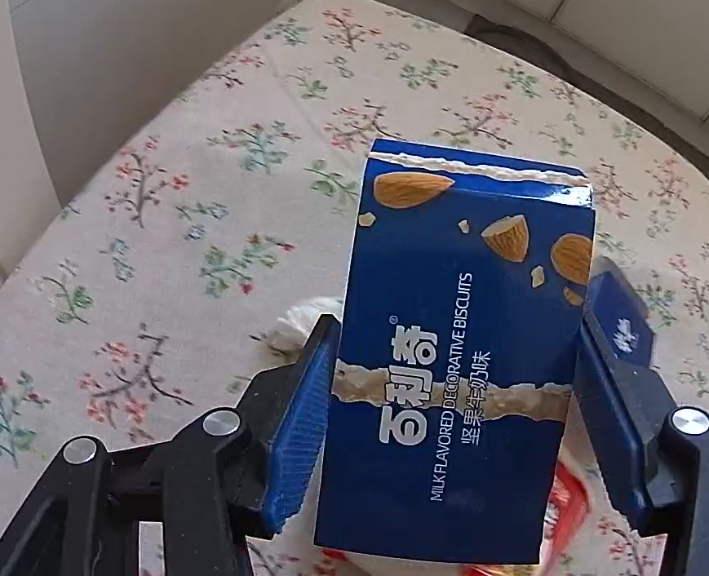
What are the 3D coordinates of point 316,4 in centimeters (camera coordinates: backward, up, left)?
(-38.8, 24.1, 4.2)

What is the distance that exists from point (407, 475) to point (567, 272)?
5.7 centimetres

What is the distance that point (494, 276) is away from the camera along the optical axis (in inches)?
4.09

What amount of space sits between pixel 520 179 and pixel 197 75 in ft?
1.901

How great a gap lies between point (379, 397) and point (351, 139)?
24.5 centimetres

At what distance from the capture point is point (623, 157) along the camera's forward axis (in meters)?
0.380

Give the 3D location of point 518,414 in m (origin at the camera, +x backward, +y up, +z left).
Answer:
(-0.104, -0.028, -0.034)

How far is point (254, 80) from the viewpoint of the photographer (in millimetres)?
328

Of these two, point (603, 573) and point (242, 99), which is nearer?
point (603, 573)

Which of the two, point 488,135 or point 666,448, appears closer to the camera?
point 666,448

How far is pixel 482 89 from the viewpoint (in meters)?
0.367

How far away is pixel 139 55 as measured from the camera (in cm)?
44.1

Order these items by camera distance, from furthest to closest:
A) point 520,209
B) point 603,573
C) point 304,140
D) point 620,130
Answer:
point 620,130
point 304,140
point 603,573
point 520,209

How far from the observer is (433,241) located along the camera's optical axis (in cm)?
10.6

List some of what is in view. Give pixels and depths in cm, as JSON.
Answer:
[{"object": "navy almond-printed biscuit box", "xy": [460, 364], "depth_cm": 10.5}]

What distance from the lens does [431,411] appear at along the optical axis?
0.106m

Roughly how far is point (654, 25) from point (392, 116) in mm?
736

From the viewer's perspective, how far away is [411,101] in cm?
34.8
